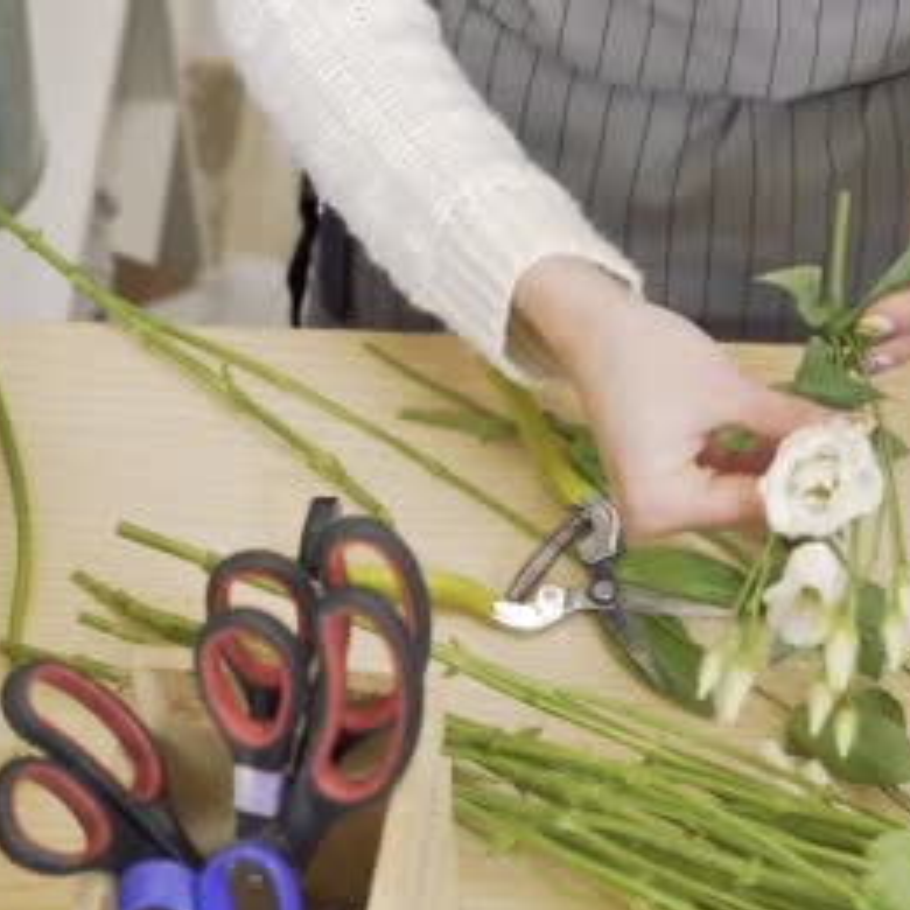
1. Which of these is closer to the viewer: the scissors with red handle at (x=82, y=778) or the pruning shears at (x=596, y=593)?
scissors with red handle
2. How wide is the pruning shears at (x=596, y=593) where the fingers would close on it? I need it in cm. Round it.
5
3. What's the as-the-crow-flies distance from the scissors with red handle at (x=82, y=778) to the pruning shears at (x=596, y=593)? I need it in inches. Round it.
14
